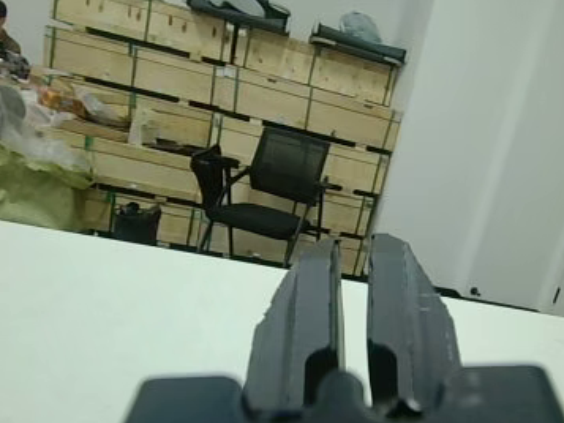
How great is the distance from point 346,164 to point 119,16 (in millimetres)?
1413

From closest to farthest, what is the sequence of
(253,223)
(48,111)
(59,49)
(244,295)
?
(244,295), (253,223), (48,111), (59,49)

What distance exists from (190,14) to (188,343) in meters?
2.558

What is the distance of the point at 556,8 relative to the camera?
2.221 meters

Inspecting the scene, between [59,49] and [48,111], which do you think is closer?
[48,111]

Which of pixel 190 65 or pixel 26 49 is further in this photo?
pixel 26 49

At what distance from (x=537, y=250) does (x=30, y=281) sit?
255.1cm

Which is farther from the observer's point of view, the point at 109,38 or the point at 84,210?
the point at 109,38

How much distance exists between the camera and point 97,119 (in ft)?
8.646

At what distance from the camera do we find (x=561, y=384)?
0.407 meters

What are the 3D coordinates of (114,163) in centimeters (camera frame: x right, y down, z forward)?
(-81.1, -22.7, 250.7)

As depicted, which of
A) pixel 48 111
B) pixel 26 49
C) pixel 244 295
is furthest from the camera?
pixel 26 49

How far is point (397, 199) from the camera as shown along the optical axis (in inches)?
97.32

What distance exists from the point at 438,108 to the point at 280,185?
894 mm

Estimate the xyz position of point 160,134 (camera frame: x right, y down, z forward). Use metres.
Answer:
(-0.644, -0.404, 2.732)

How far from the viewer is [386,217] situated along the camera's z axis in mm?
2495

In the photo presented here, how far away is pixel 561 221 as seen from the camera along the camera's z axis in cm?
237.1

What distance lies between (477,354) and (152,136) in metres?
2.449

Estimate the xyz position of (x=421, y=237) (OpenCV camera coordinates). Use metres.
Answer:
(0.757, 0.137, 2.490)

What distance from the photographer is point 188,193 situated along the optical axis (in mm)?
2532

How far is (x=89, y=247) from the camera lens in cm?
56.8

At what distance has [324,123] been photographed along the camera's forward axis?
2534mm

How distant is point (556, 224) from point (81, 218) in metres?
2.442
